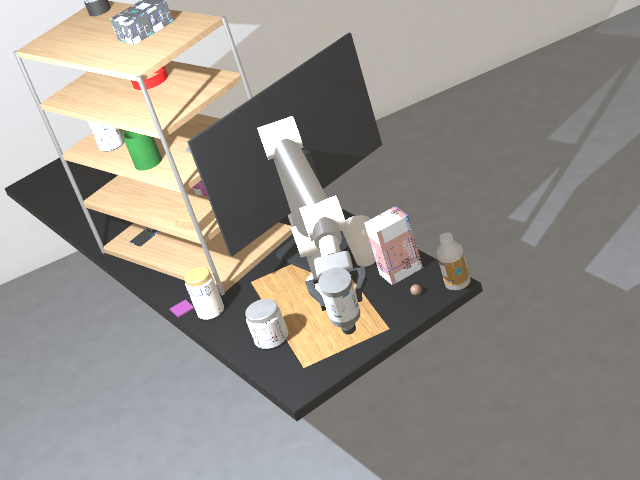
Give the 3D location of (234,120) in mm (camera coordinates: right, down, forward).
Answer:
(-205, -287, 3145)

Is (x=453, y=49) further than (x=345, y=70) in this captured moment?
Yes

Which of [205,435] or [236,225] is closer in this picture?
[236,225]

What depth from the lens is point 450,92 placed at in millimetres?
5799

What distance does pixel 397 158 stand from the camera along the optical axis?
5458mm

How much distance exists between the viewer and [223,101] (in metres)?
5.468

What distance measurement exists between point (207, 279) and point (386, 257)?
0.451m

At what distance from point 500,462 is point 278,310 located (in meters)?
1.096

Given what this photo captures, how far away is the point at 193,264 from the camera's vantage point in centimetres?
351.4

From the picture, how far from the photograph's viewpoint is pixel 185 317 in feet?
10.990

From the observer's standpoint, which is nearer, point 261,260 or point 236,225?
point 236,225

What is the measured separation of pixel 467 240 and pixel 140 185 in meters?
1.617

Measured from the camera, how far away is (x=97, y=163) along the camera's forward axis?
3441 mm

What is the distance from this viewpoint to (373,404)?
4239 millimetres

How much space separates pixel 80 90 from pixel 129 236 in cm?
47.7

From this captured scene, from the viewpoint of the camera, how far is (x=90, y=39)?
3.302 m

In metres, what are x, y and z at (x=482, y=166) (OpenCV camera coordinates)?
(0.649, -0.294, 5.232)
